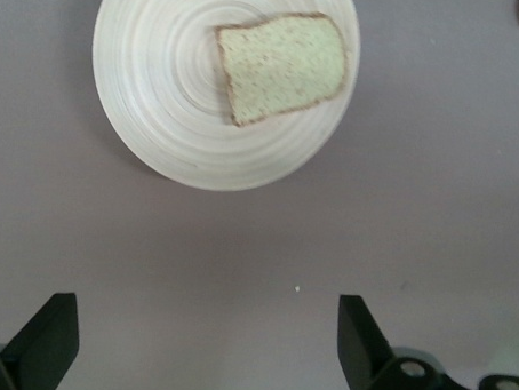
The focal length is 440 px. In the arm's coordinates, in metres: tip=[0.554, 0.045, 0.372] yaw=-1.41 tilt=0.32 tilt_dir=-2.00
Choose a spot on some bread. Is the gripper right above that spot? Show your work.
Bread: pixel (284, 62)
Going straight down, the gripper lands at: (142, 130)
Offset right in the picture: about 0.165 m
Offset up in the picture: about 0.072 m
Picture right, in the arm's axes = (cos(yaw), sin(yaw)) = (cos(-1.41), sin(-1.41)) = (0.160, -0.987)
Picture up, in the arm's axes = (-sin(yaw), cos(yaw)) = (0.987, 0.160)
Move = offset right * picture right + offset up * picture up = 0.165 * (0.160, -0.987) + 0.072 * (0.987, 0.160) = (0.097, -0.151) m
New position = tip + move = (0.554, 0.045) + (0.097, -0.151) = (0.651, -0.106) m
Length of the move = sqrt(0.097^2 + (-0.151)^2) = 0.179 m
Lined up (within 0.02 m)? 0.179 >= 0.02, so no
